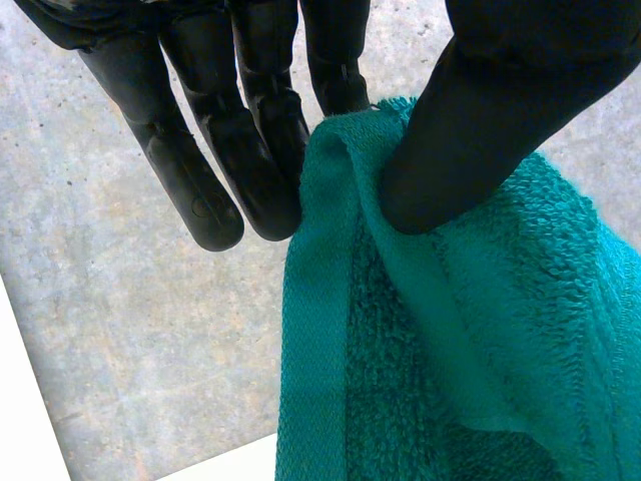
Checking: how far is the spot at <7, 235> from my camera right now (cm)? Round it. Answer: about 57 centimetres
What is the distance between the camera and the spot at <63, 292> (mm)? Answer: about 581 millimetres
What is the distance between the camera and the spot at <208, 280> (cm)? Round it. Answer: about 61 centimetres
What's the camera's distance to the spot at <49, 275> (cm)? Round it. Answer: about 58 centimetres
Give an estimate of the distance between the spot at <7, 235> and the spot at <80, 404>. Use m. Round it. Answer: about 0.27 metres
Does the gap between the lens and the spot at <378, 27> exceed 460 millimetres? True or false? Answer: true
